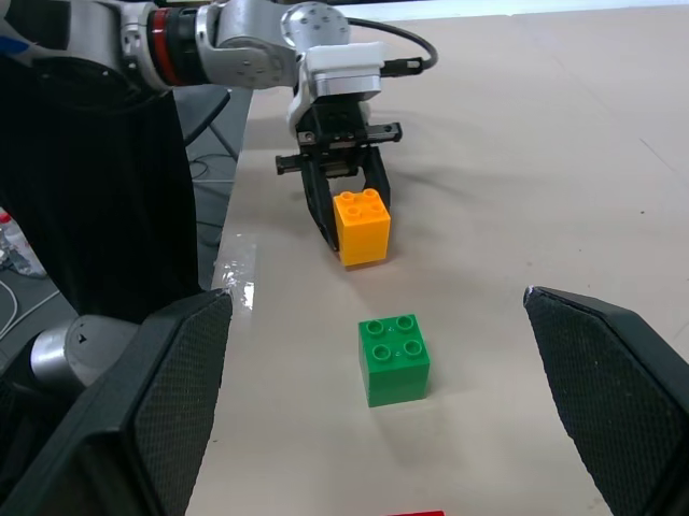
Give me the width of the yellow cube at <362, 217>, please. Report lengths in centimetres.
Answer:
3.4
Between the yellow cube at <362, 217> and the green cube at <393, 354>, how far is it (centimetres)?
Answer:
9.5
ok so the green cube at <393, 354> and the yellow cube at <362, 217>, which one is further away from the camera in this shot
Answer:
yellow cube
